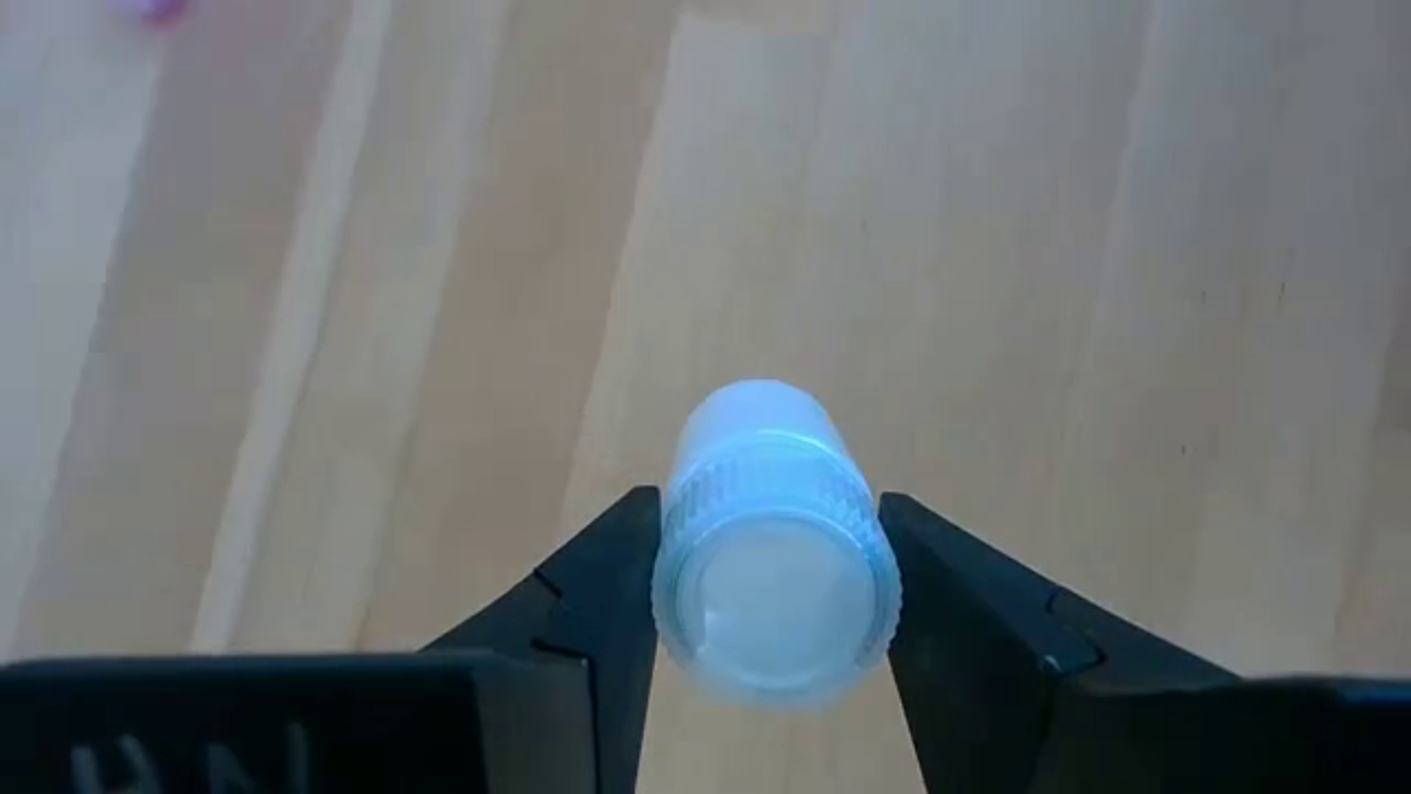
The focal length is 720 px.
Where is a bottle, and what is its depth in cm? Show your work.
Pixel: (772, 561)
Edges: (660, 542), (887, 542)
Apparent size = 887 - 660 = 227 px
Actual size ~ 2.8 cm
Distance = focal length * actual size / apparent size = 720 * 2.8 / 227 = 8.9 cm
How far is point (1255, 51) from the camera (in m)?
0.220
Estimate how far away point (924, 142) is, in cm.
21.5
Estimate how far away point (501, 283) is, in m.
0.209
